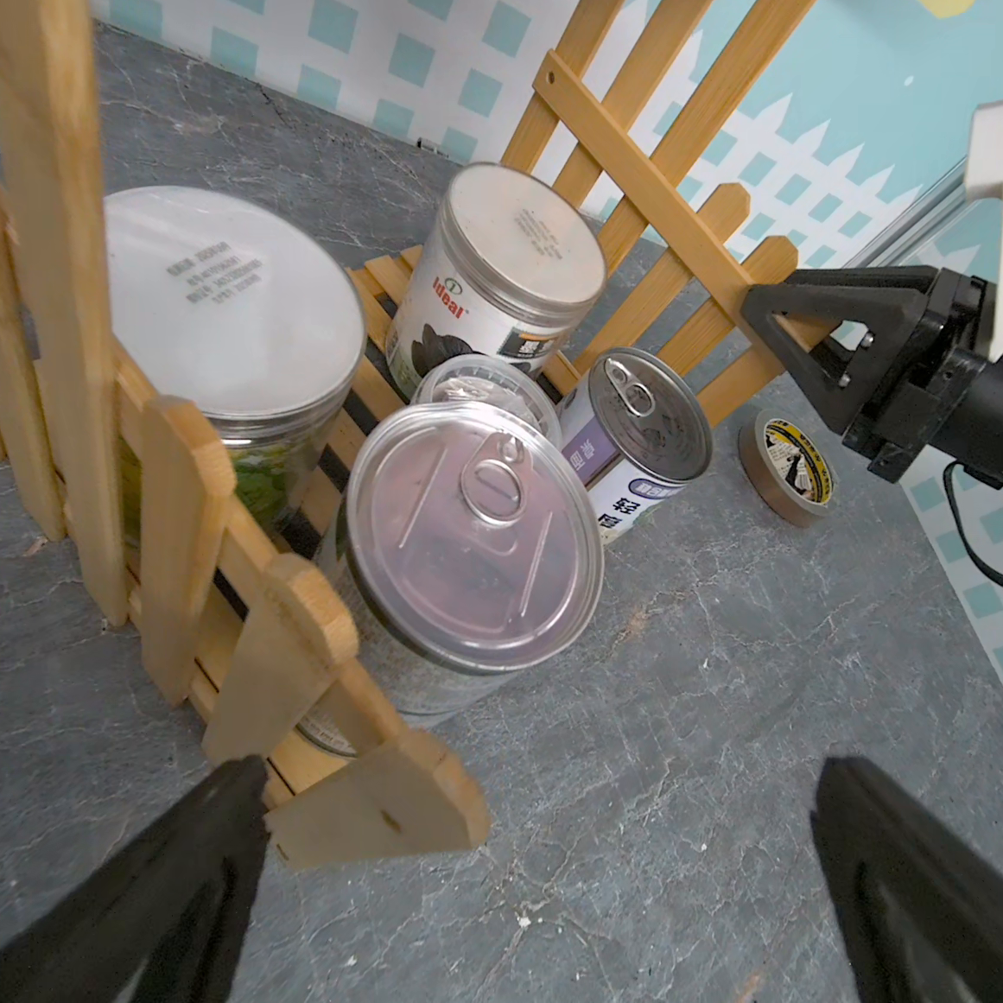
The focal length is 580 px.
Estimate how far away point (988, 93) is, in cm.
58.7
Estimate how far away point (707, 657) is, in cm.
37.1
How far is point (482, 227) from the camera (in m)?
0.258
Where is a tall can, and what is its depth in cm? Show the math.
Pixel: (511, 270)
Edges: (417, 266), (573, 329)
Size in pixels = √((573 - 417)² + (329 - 266)²) = 168 px
Actual size ≈ 7.9 cm
Distance = focal length · actual size / size in pixels = 580 · 7.9 / 168 = 27.3 cm
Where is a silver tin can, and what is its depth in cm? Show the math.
Pixel: (460, 551)
Edges: (382, 422), (526, 668)
Size in pixels = √((526 - 382)² + (668 - 422)²) = 285 px
Actual size ≈ 7.1 cm
Distance = focal length · actual size / size in pixels = 580 · 7.1 / 285 = 14.4 cm
